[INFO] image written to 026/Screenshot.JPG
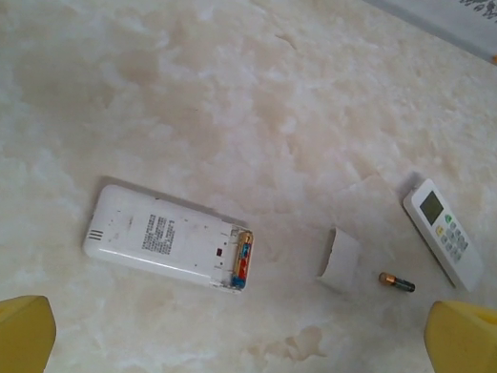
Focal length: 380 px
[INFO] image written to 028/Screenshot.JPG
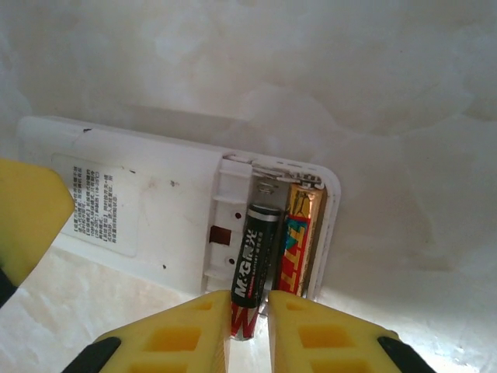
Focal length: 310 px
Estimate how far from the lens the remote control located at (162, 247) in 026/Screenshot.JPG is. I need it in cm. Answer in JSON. {"value_cm": 26.7}
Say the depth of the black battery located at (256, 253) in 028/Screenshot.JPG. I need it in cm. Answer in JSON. {"value_cm": 9.1}
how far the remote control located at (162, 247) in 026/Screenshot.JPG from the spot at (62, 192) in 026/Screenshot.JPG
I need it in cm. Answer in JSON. {"value_cm": 8.1}
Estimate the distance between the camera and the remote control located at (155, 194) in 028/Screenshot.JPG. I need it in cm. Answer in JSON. {"value_cm": 10.0}
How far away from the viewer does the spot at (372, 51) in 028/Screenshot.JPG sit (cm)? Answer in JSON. {"value_cm": 8.8}
